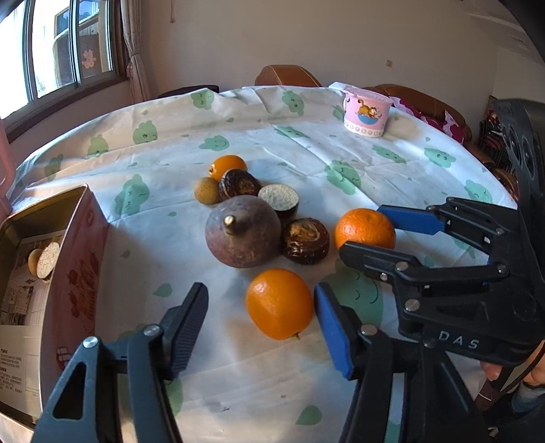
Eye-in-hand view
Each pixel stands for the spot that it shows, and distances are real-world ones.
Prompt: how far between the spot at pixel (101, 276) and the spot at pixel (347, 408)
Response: 19.0cm

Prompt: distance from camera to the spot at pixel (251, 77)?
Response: 203.2cm

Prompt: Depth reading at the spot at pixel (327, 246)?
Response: 15.0cm

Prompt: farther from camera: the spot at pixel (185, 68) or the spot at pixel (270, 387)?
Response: the spot at pixel (185, 68)

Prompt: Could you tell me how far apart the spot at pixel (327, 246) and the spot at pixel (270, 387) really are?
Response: 9.8cm

